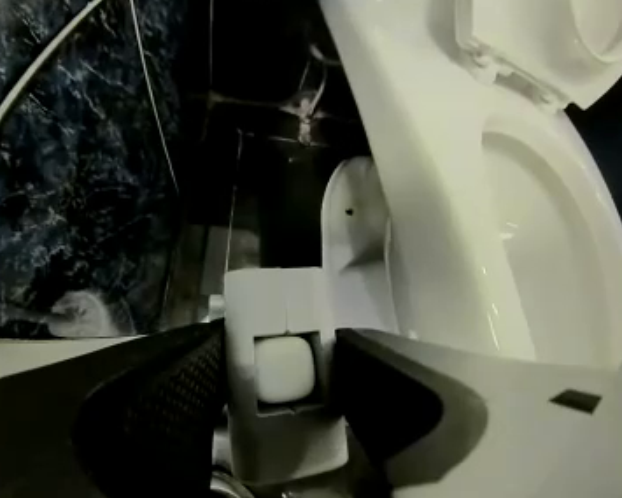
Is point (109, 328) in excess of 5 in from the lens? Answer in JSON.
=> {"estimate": true}
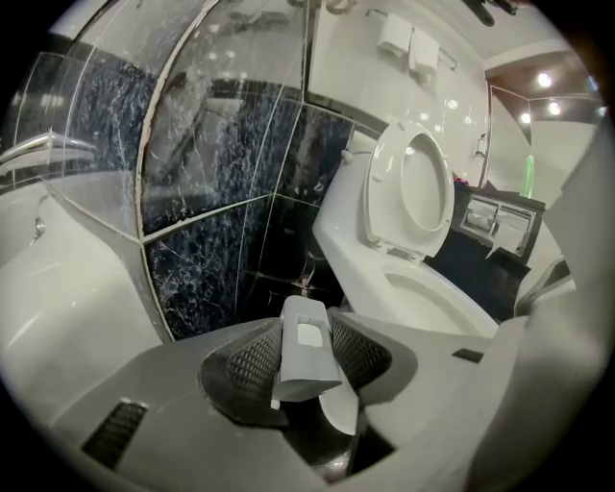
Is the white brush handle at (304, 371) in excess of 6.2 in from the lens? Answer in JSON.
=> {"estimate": false}
